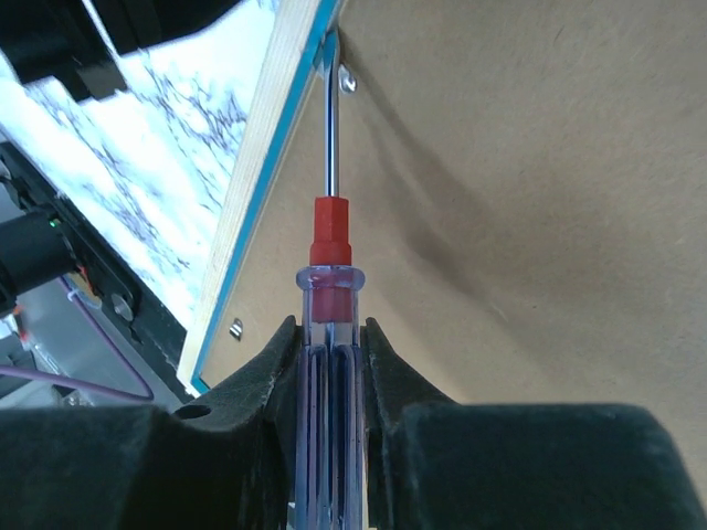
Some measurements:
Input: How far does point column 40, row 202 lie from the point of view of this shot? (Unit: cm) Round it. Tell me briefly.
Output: 40 centimeters or so.
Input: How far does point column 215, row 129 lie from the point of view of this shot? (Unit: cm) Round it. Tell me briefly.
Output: 22 centimeters or so.
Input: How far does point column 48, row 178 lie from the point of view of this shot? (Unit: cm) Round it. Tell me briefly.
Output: 39 centimeters or so.
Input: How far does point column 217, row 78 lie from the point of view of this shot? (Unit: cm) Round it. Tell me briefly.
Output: 20 centimeters or so.
